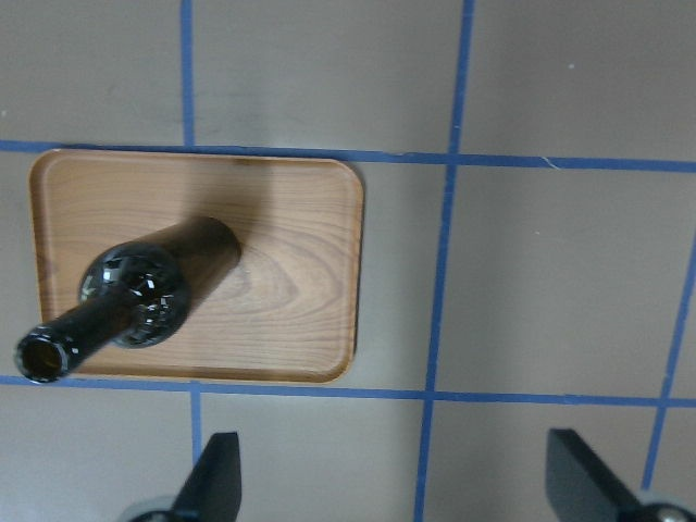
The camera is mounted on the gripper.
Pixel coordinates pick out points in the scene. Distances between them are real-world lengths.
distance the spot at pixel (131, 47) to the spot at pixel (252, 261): 0.225 meters
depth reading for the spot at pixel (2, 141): 0.478 meters
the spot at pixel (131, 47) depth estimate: 0.459 meters
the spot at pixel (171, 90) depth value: 0.467 meters
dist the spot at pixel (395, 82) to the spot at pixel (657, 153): 0.254 meters
